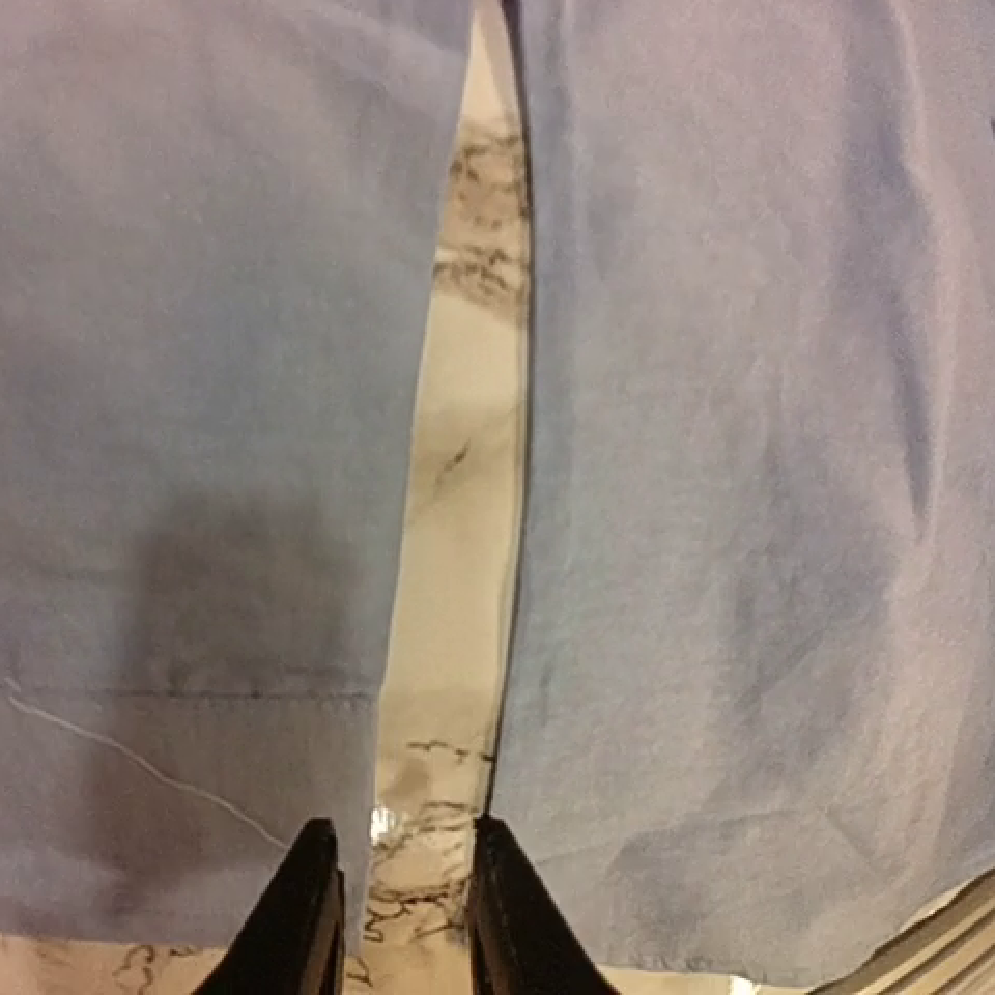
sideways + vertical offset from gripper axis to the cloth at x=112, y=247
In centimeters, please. 5.1 to the left, 7.8 up
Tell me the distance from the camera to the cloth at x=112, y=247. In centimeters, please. 11.0
